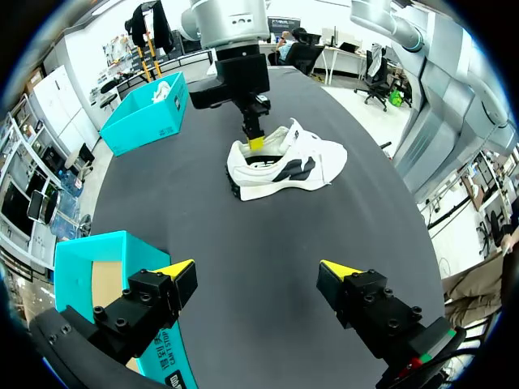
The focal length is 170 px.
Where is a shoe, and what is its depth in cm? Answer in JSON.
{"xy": [294, 158], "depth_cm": 32.1}
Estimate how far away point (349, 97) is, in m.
2.148
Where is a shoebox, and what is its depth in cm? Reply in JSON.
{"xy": [139, 121], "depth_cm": 42.1}
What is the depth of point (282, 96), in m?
0.622
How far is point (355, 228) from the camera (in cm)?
32.3
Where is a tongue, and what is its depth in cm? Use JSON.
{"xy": [296, 130], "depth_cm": 30.6}
